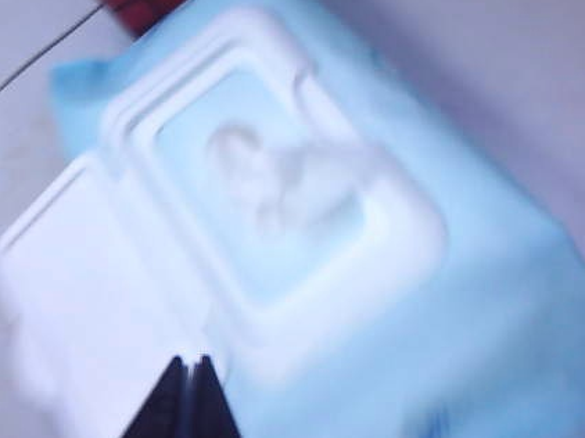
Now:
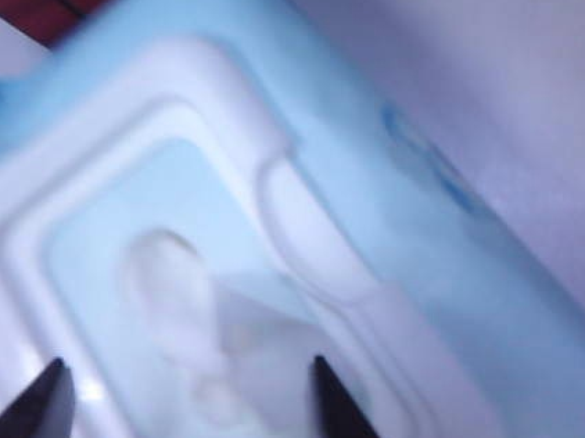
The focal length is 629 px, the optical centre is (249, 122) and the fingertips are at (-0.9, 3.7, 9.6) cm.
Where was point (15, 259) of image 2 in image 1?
[138, 145]
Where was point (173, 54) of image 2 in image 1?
[237, 18]
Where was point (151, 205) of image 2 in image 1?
[225, 108]
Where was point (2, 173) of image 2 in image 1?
[126, 95]
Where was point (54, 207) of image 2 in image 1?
[163, 112]
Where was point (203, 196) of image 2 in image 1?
[258, 100]
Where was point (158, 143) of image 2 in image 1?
[229, 72]
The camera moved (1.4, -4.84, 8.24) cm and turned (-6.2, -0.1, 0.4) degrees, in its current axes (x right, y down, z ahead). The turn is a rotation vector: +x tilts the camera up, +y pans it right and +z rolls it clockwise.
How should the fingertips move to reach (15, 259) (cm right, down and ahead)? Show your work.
Match in image 1: (138, 145)
Lens distortion: small
Corrected for the turn = (138, 145) rotated by (6.2, 0.1, -0.4) degrees = (139, 78)
Disparity in y = 78 - 259 = -181 px
Pixels from centre = 78 - 122 = -44 px
Depth = (focal length * move down - pixels from centre * move ahead) / disparity = (629 * (-4.84) - (-44) * 8.24) / (-181) = (-3044.36 - (-362.56)) / (-181) = -2681.8 / (-181) = 14.8 cm
Right of the camera = (x - centre x) * depth / focal length = (15 - 249) * 14.8 / 629 = -5.5 cm
Down from the camera = (y - centre y) * depth / focal length = (259 - 122) * 14.8 / 629 = 3.2 cm
Offset = (right, down, depth) - fingertips = (-5.5, 3.2, 14.8) - (-0.9, 3.7, 9.6) = (-4.6, -0.5, 5.2) cm
Between the fingers? no
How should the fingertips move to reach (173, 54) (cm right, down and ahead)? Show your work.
Match in image 1: (237, 18)
Lens distortion: small
Corrected for the turn = (237, 18) rotated by (6.2, 0.1, -0.4) degrees = (237, -53)
Disparity in y = -53 - 54 = -107 px
Pixels from centre = -53 - 122 = -175 px
Depth = (focal length * move down - pixels from centre * move ahead) / disparity = (629 * (-4.84) - (-175) * 8.24) / (-107) = (-3044.36 - (-1442)) / (-107) = -1602.36 / (-107) = 15.0 cm
Right of the camera = (x - centre x) * depth / focal length = (173 - 249) * 15.0 / 629 = -1.8 cm
Down from the camera = (y - centre y) * depth / focal length = (54 - 122) * 15.0 / 629 = -1.6 cm
Offset = (right, down, depth) - fingertips = (-1.8, -1.6, 15.0) - (-0.9, 3.7, 9.6) = (-0.9, -5.3, 5.4) cm
Between the fingers? no
